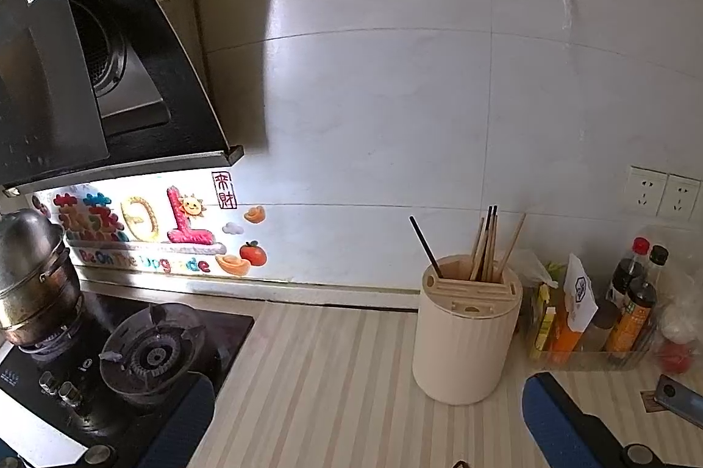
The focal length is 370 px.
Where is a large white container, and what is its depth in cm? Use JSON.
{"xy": [466, 320], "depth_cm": 43.4}
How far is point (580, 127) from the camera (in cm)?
46.6
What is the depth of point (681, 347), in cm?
51.2
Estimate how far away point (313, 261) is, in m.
0.698
